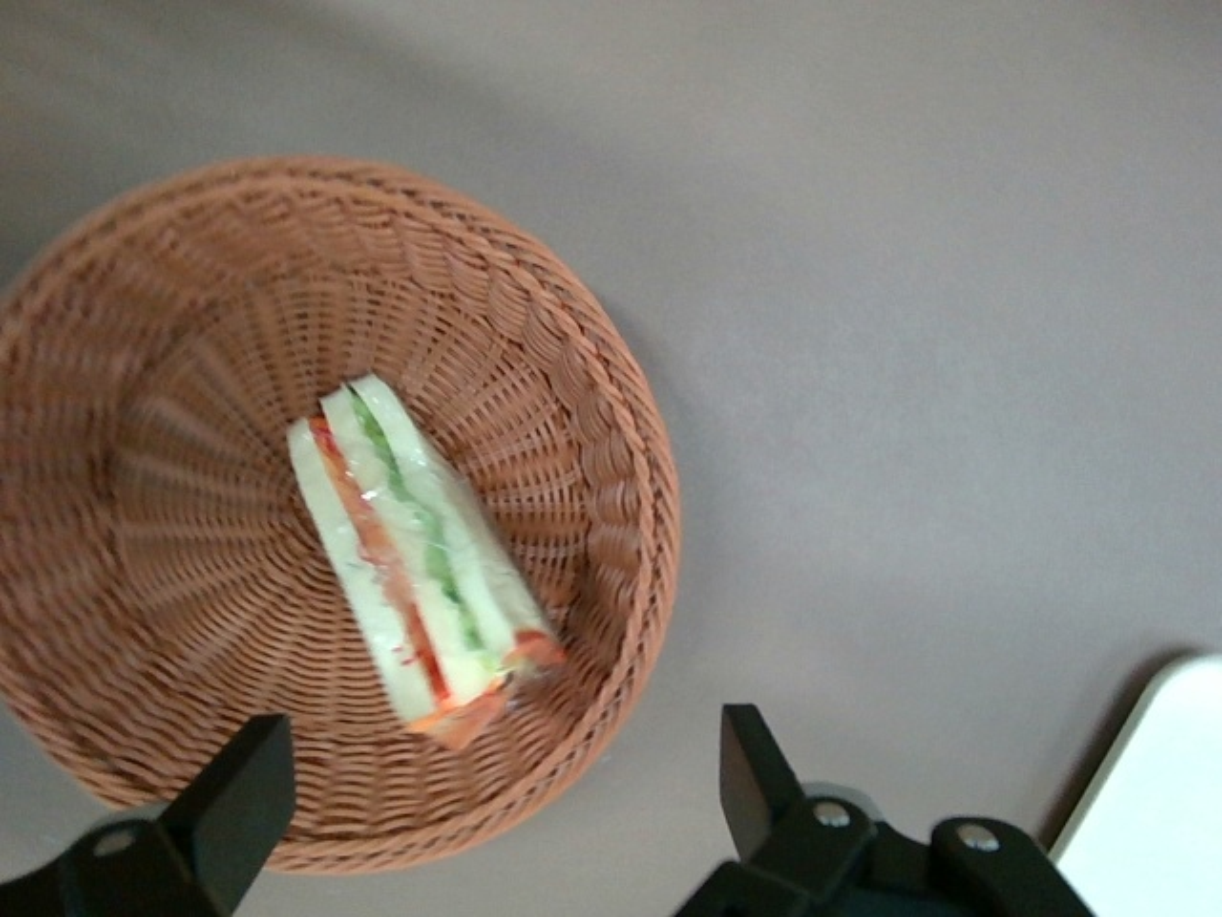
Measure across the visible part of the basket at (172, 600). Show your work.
Physical size ≈ 29.0 cm
Edge pixels: (339, 161), (339, 872)
Size in pixels = 872 − 161 = 711 px
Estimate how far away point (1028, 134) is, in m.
0.334
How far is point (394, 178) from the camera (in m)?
0.274
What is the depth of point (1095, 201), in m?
0.339
